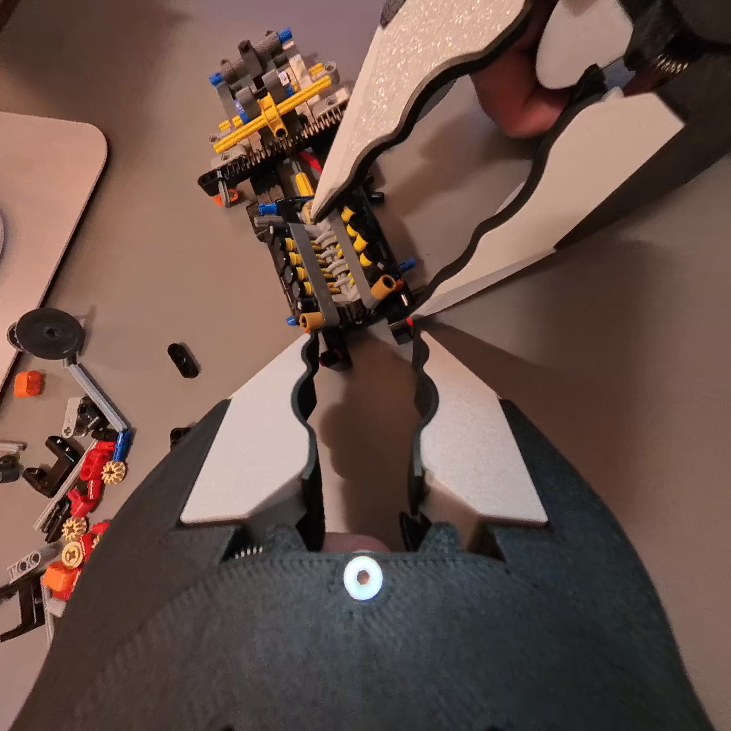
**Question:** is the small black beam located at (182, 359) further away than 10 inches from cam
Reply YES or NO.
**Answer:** NO

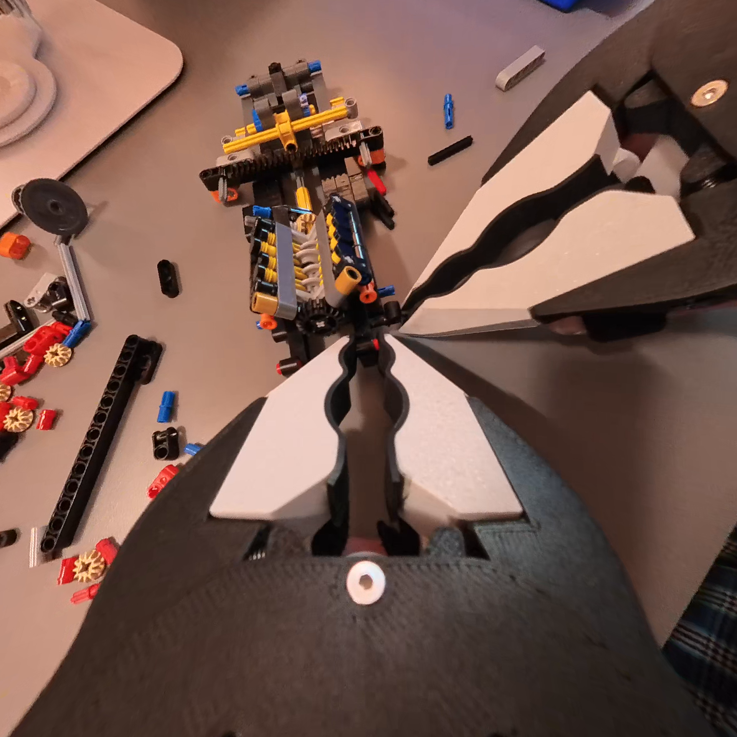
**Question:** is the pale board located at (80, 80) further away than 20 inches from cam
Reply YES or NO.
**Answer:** NO

